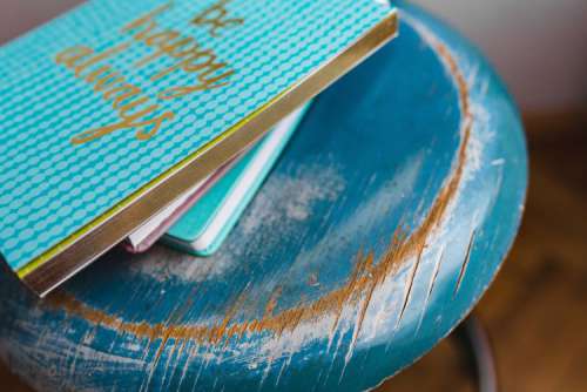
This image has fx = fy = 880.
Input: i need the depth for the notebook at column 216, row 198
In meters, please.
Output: Approximately 0.408 m
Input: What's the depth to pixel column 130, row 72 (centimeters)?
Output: Approximately 41.3 cm
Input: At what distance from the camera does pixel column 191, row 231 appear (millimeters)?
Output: Approximately 397 mm
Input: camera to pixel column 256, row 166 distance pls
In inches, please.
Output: Approximately 16.8 in
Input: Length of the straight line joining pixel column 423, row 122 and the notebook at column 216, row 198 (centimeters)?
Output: Approximately 11.1 cm
